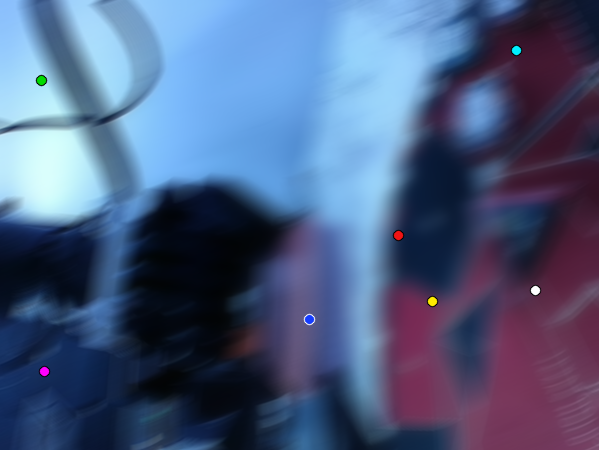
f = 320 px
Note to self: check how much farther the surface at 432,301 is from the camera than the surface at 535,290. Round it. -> Approx. 9 centimetres.
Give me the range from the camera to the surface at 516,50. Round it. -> Approx. 13 centimetres.
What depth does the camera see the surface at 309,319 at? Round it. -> Approx. 10 centimetres.
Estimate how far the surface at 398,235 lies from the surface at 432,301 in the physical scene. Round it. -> Approx. 7 centimetres.
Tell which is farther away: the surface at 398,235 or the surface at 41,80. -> The surface at 41,80.
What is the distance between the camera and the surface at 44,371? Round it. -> Approx. 273 centimetres.
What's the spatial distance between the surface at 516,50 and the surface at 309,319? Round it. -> Approx. 18 centimetres.
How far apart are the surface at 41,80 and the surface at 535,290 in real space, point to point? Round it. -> Approx. 76 centimetres.
